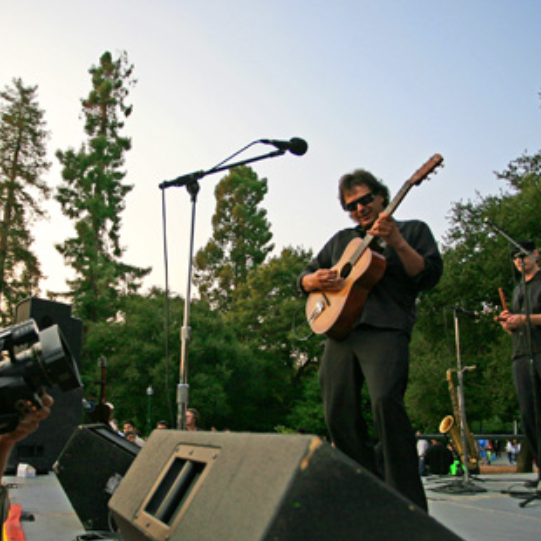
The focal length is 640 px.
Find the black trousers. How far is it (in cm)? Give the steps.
Pixel: (384, 398)
Edge pixels: (351, 332), (424, 510)
Size in the image = √((424 - 351)² + (510 - 332)²) = 192 px
True size ≈ 95.0 cm
Distance from the camera = focal length · true size / size in the image = 640 · 95.0 / 192 = 316.7 cm
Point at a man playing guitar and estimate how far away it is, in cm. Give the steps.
Pixel: (374, 332)
Edge pixels: (367, 171), (391, 486)
Size in the image = √((391 - 367)² + (486 - 171)²) = 316 px
True size ≈ 159.2 cm
Distance from the camera = focal length · true size / size in the image = 640 · 159.2 / 316 = 322.4 cm
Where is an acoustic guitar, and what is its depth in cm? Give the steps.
Pixel: (358, 273)
Edge pixels: (320, 332), (435, 154)
Size in the image = √((435 - 320)² + (332 - 154)²) = 212 px
True size ≈ 109.5 cm
Distance from the camera = focal length · true size / size in the image = 640 · 109.5 / 212 = 330.6 cm
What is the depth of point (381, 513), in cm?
164.9
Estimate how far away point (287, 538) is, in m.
1.529
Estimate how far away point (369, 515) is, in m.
1.634
